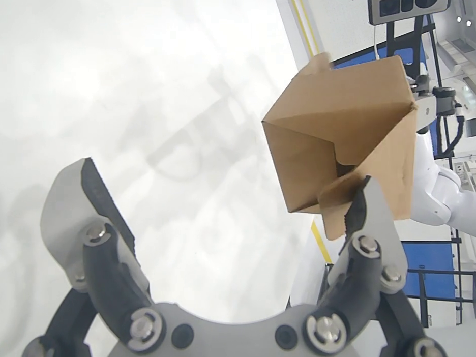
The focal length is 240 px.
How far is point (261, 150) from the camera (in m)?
0.459
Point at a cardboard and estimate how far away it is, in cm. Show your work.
Pixel: (343, 126)
Opposite edges: (273, 161), (415, 121)
Apparent size = sqrt((415 - 273)**2 + (161 - 121)**2) = 148 px
Actual size ~ 8.4 cm
Distance = focal length * actual size / apparent size = 240 * 8.4 / 148 = 13.6 cm
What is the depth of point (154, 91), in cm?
27.6
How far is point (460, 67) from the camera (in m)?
4.966
